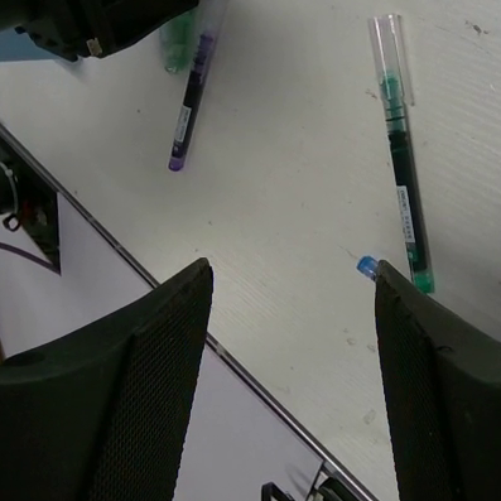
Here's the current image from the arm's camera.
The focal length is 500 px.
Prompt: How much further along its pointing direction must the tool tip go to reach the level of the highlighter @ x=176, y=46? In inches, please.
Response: Around 8.6 inches to go.

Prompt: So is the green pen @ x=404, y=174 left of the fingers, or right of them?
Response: Should be right.

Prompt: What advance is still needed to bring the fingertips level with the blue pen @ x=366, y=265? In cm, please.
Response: Around 7.4 centimetres to go.

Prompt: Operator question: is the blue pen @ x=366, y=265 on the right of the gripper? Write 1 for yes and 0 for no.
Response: 1

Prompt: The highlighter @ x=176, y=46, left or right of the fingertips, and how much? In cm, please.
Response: Roughly 8.9 centimetres left for the highlighter @ x=176, y=46.

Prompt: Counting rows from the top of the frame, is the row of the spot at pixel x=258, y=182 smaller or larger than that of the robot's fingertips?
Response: The row number is smaller for the spot at pixel x=258, y=182.

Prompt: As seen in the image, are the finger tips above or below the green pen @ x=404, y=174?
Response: In the image, the finger tips are below the green pen @ x=404, y=174.

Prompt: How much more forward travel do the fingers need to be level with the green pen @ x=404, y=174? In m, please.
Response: About 0.092 metres, forward only.

